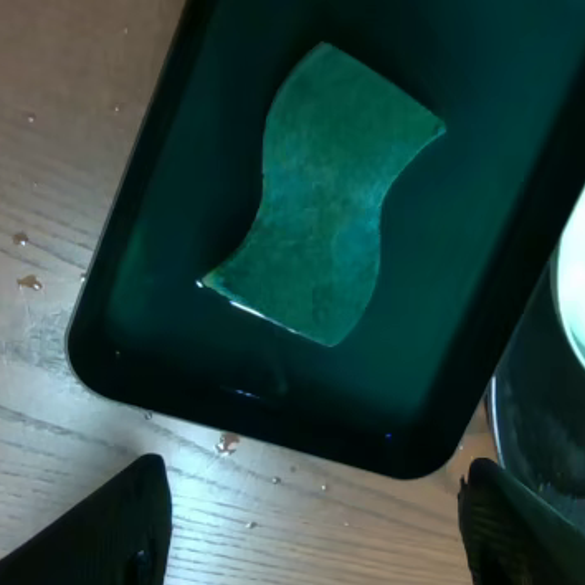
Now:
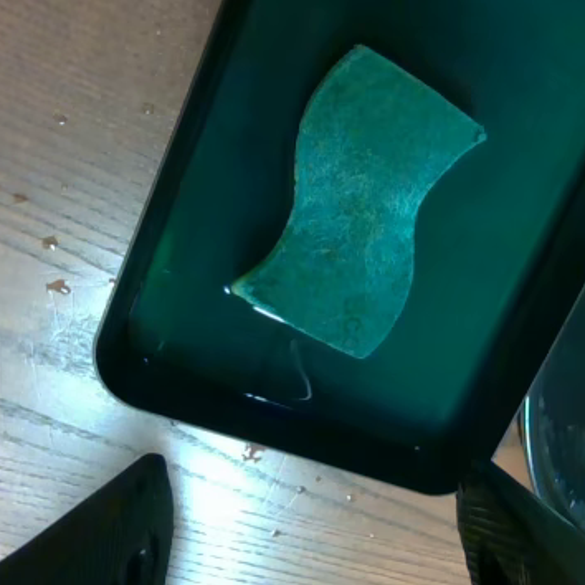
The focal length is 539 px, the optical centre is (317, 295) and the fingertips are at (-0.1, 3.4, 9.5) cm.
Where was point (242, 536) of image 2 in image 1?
[218, 529]
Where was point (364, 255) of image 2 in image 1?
[331, 245]
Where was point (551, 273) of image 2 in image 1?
[511, 261]
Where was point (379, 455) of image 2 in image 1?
[353, 443]
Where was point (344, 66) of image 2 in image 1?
[308, 63]
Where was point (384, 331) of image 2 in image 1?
[353, 319]
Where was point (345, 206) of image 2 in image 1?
[312, 199]
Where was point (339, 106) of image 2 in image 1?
[304, 102]
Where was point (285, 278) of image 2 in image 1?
[254, 269]
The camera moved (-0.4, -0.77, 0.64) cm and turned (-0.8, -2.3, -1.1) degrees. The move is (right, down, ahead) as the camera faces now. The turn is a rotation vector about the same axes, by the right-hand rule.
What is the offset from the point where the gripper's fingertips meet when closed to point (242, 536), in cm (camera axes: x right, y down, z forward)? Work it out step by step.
Match in image 1: (218, 529)
Lens distortion: small
With the camera's turn undone = (218, 529) rotated by (0.8, 2.3, 1.1) degrees = (236, 517)
Disparity in y = 517 - 536 = -19 px
Pixels from centre = 517 - 295 = 222 px
Depth = (focal length * move down - pixels from centre * move ahead) / disparity = (539 * (-0.77) - 222 * 0.64) / (-19) = (-415.03 - 142.08) / (-19) = -557.11 / (-19) = 29.3 cm
Right of the camera = (x - centre x) * depth / focal length = (242 - 317) * 29.3 / 539 = -4.1 cm
Down from the camera = (y - centre y) * depth / focal length = (536 - 295) * 29.3 / 539 = 13.1 cm
Offset = (right, down, depth) - fingertips = (-4.1, 13.1, 29.3) - (-0.1, 3.4, 9.5) = (-4.0, 9.7, 19.8) cm
Between the fingers? no
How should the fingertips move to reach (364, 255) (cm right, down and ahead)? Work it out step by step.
Match in image 1: (331, 245)
Lens distortion: small
With the camera's turn undone = (331, 245) rotated by (0.8, 2.3, 1.1) degrees = (354, 238)
Disparity in y = 238 - 255 = -17 px
Pixels from centre = 238 - 295 = -57 px
Depth = (focal length * move down - pixels from centre * move ahead) / disparity = (539 * (-0.77) - (-57) * 0.64) / (-17) = (-415.03 - (-36.48)) / (-17) = -378.55 / (-17) = 22.3 cm
Right of the camera = (x - centre x) * depth / focal length = (364 - 317) * 22.3 / 539 = 1.9 cm
Down from the camera = (y - centre y) * depth / focal length = (255 - 295) * 22.3 / 539 = -1.7 cm
Offset = (right, down, depth) - fingertips = (1.9, -1.7, 22.3) - (-0.1, 3.4, 9.5) = (2.0, -5.1, 12.8) cm
Between the fingers? no
